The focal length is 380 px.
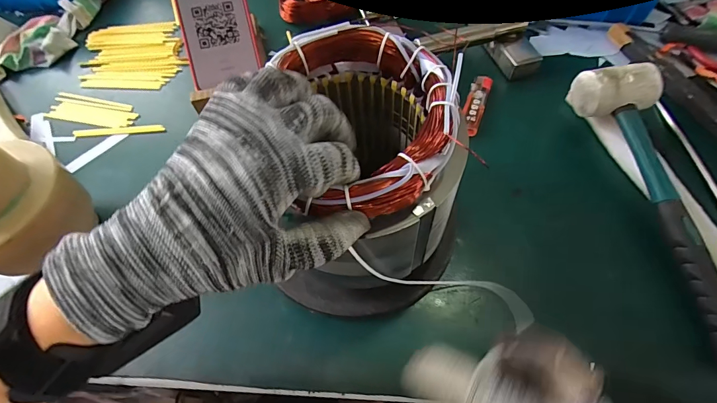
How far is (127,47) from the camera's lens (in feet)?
1.775

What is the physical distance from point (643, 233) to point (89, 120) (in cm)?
62.3

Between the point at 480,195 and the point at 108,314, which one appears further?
the point at 480,195

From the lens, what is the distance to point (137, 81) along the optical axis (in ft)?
1.652

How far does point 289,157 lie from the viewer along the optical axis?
17.8cm

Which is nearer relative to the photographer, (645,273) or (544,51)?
(645,273)

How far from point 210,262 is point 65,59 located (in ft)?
1.804

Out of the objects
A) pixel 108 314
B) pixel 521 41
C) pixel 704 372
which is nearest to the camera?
pixel 108 314

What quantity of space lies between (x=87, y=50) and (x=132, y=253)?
1.735 ft

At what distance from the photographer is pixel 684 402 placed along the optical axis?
297mm

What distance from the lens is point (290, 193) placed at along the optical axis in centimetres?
17.8

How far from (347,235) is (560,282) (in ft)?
0.828

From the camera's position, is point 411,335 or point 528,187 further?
point 528,187

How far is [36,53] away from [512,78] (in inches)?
25.15

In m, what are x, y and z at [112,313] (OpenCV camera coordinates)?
(-0.107, 0.049, 0.165)

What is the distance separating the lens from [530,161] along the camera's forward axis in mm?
414

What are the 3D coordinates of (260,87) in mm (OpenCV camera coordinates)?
(-48, -56, 187)

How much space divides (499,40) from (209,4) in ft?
1.152

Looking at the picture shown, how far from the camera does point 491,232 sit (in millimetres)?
392

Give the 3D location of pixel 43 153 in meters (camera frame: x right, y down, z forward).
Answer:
(-0.288, -0.044, 0.348)

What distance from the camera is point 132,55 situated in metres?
0.527

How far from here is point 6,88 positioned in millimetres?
524

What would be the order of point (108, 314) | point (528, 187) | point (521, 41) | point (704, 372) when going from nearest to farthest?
1. point (108, 314)
2. point (704, 372)
3. point (528, 187)
4. point (521, 41)
